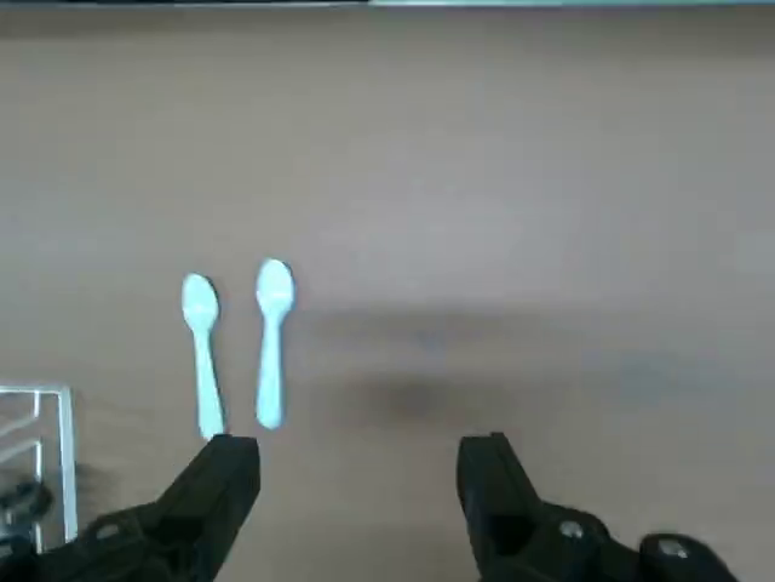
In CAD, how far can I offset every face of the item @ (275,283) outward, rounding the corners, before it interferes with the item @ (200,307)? ~0.033 metres
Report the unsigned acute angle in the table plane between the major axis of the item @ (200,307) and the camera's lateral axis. ~90°
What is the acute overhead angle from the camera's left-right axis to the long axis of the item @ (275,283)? ~90°
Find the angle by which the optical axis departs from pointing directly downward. ~5°
